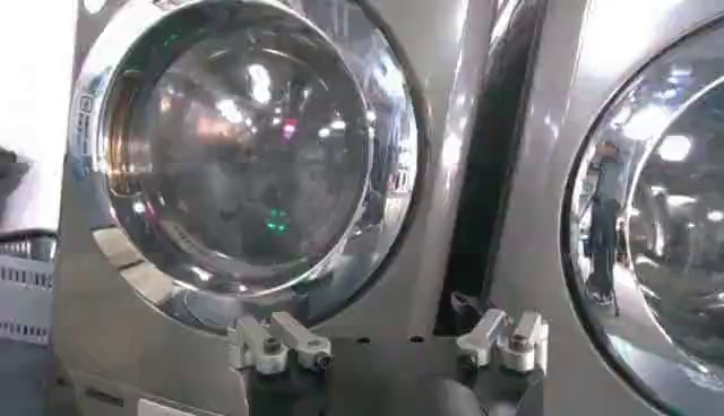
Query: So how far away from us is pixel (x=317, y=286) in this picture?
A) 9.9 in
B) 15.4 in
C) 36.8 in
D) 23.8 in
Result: D
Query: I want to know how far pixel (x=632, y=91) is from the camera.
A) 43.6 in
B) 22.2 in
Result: B
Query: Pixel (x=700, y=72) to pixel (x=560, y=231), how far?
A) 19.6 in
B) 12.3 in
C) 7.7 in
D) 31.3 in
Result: B
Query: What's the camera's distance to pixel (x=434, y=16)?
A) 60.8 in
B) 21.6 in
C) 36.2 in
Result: B
